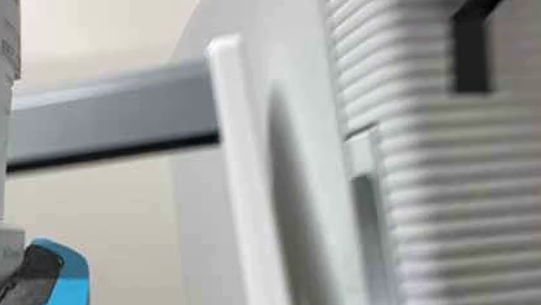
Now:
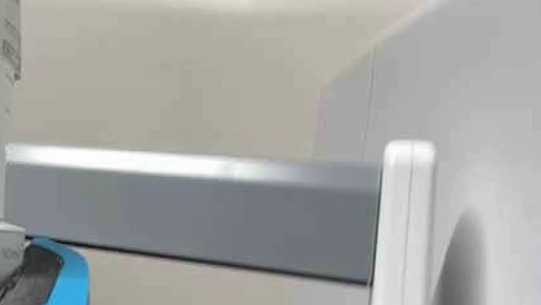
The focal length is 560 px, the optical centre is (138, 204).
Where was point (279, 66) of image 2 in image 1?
hidden
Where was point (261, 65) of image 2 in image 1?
hidden
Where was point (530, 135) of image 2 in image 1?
[293, 6]
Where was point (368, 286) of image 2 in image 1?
[218, 143]
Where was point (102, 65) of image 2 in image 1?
out of view
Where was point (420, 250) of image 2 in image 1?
[245, 98]
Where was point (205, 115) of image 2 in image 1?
hidden
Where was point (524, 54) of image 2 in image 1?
out of view
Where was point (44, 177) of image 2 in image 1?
out of view
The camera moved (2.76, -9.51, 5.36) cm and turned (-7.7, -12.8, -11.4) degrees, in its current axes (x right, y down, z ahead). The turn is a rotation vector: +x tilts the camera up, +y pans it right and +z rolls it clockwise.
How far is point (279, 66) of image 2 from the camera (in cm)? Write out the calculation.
In image 1: hidden, so can't triangulate
Depth by eye ≈ 95.9 cm
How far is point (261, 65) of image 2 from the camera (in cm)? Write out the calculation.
In image 1: hidden, so can't triangulate
Depth by eye ≈ 96.8 cm
